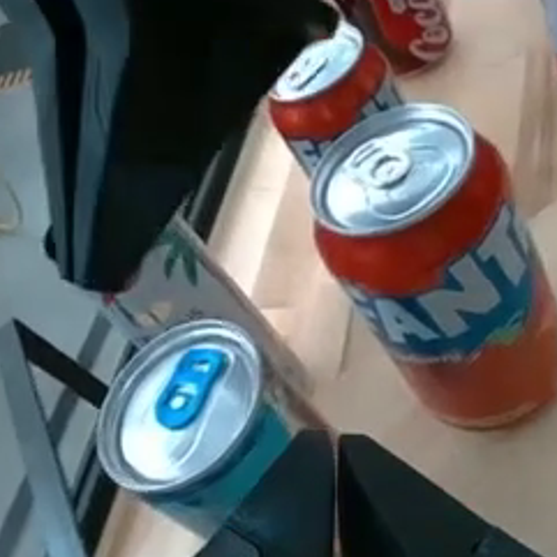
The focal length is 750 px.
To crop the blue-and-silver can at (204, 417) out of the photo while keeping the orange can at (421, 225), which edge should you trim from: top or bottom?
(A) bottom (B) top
(A) bottom
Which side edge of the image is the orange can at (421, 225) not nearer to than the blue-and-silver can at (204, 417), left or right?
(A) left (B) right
(A) left
